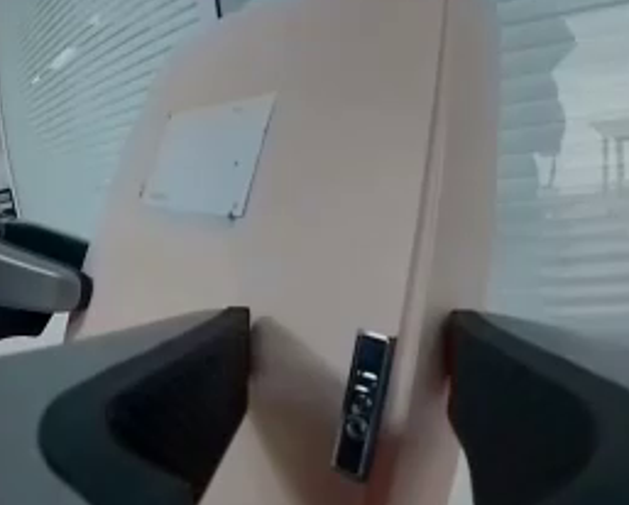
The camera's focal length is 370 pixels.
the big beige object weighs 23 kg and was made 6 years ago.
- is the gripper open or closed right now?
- it's open.
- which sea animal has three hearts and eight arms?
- an octopus
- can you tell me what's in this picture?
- a big pale beige object with a white rectangular patch and a small dark, shiny fitting is seen up close between two gripper fingers, with pale striped surfaces behind it.
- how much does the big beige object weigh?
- it weighs 23 kg.
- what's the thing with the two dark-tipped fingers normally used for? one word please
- grasping
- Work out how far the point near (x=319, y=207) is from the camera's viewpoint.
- 109 millimeters
